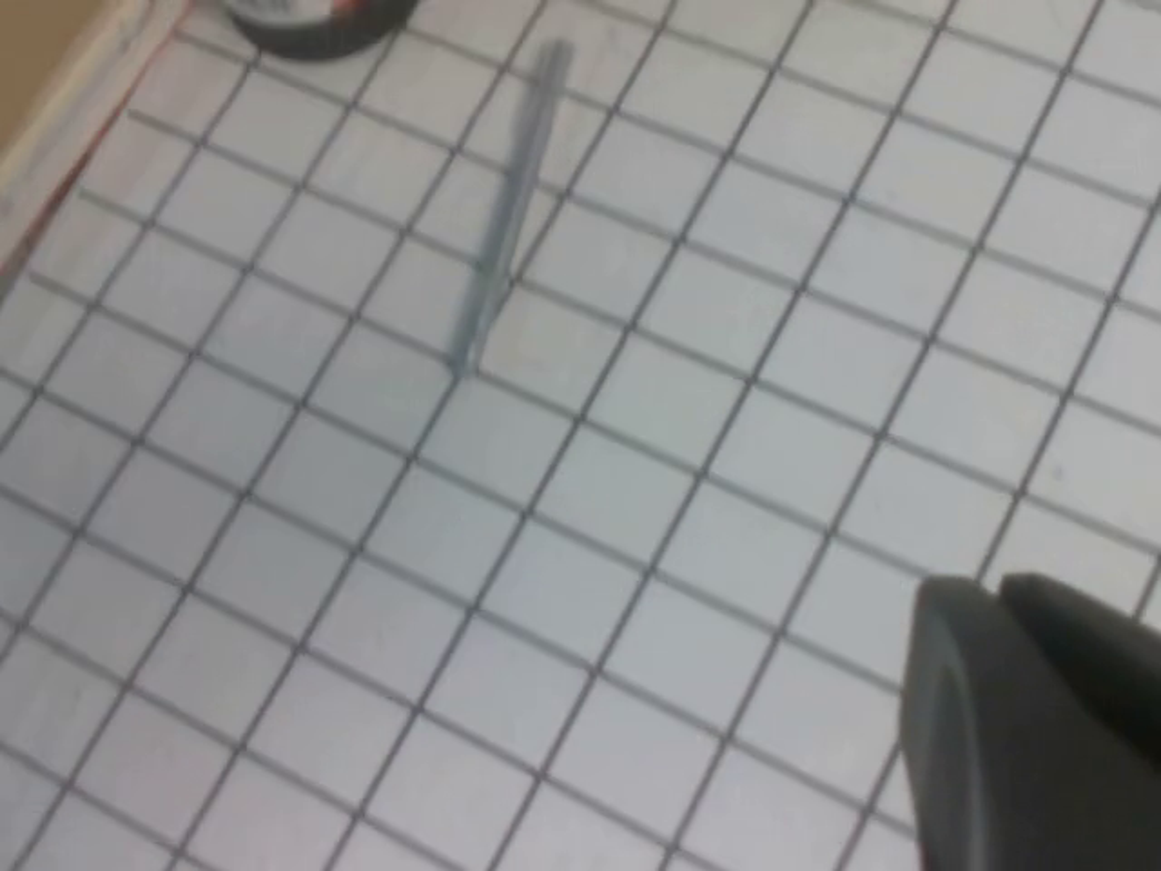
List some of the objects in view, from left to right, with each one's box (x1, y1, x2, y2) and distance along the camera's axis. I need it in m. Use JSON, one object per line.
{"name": "brown cardboard box", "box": [0, 0, 185, 267], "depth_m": 0.429}
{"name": "gray stick", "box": [452, 42, 573, 377], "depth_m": 0.407}

